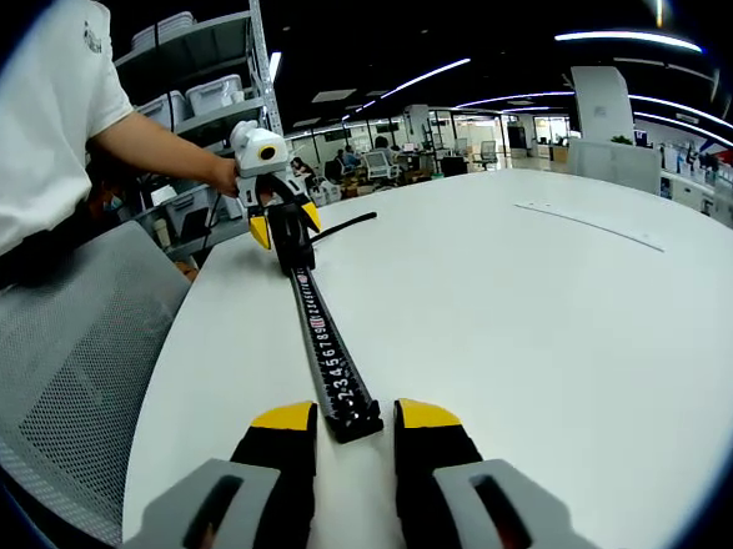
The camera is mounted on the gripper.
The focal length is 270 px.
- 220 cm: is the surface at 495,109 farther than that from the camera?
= yes
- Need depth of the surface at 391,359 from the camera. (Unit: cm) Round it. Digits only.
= 16
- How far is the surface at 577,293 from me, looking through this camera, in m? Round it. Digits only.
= 0.17
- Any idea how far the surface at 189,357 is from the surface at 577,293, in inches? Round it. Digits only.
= 14
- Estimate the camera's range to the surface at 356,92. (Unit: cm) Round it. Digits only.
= 470
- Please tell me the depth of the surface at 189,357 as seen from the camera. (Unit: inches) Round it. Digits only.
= 8
